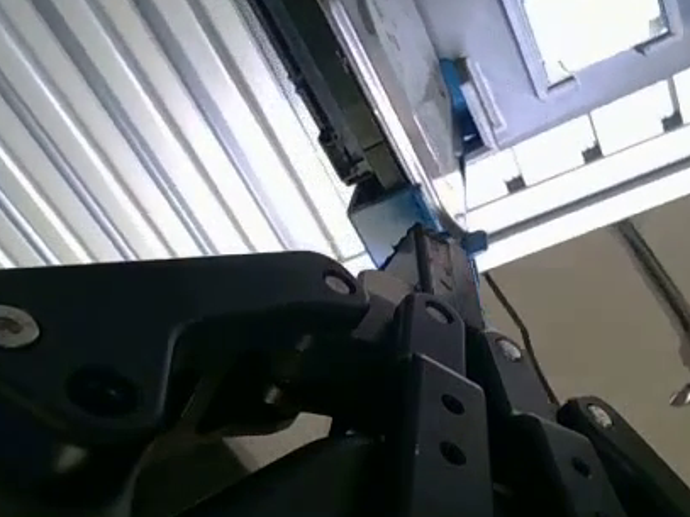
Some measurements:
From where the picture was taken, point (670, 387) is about 1.359 m away.
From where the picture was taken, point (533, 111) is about 0.302 m away.
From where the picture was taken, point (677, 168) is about 0.317 m away.
